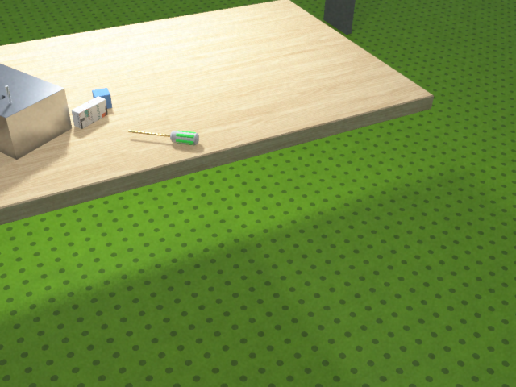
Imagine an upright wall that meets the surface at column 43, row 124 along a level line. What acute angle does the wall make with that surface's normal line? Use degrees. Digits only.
90

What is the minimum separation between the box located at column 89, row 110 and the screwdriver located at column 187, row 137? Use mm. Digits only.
75

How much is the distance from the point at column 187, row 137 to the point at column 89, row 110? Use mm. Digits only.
174

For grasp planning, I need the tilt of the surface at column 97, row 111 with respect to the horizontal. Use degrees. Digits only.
90

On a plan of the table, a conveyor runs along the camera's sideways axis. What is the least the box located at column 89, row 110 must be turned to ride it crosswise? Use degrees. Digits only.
33

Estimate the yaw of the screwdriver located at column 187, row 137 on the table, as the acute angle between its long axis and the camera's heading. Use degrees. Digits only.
81

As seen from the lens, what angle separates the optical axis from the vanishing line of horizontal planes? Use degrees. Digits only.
37

